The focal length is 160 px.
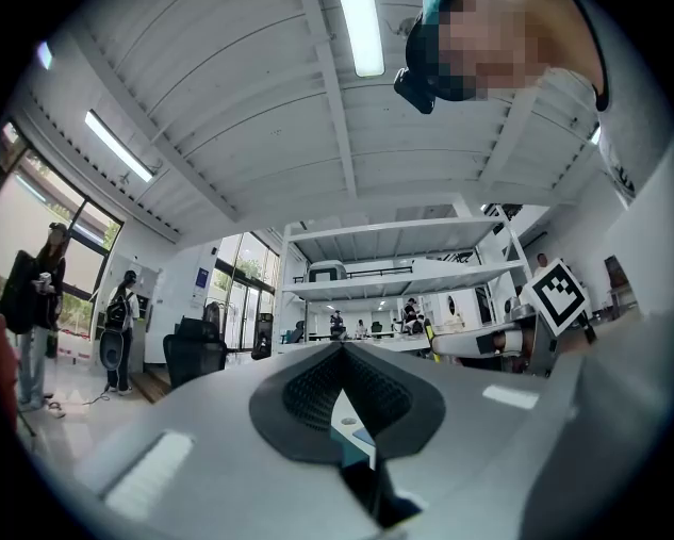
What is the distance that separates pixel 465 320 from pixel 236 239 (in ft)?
23.176

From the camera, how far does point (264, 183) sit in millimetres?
1862

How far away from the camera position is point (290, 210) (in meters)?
2.172

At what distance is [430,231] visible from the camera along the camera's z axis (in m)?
1.223

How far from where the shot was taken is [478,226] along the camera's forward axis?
43.54 inches

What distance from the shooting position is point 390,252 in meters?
1.601

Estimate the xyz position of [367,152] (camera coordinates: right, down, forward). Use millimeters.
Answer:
(342, -1310, 1537)

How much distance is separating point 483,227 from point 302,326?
104.68 inches

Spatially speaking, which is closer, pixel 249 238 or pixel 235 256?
pixel 235 256

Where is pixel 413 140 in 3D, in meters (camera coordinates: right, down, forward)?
(0.828, -1.411, 1.352)

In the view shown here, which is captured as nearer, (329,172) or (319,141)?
(319,141)

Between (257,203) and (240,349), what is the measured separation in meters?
4.417

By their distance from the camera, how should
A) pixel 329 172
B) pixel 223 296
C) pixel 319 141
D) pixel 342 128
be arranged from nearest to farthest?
pixel 342 128 → pixel 319 141 → pixel 329 172 → pixel 223 296

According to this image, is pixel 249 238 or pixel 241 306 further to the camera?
pixel 249 238

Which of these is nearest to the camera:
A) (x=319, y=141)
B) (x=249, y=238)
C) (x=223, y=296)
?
(x=319, y=141)

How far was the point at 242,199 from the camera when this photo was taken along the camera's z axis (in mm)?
2064

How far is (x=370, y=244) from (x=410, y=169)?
4.053ft

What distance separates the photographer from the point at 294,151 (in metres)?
1.497

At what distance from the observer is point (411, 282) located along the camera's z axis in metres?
1.102

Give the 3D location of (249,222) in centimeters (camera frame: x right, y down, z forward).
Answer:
(-135.5, -74.3, 225.9)

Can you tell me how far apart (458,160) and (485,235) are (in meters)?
1.067

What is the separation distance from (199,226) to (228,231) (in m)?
0.872

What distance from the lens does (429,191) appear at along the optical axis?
1.817 m
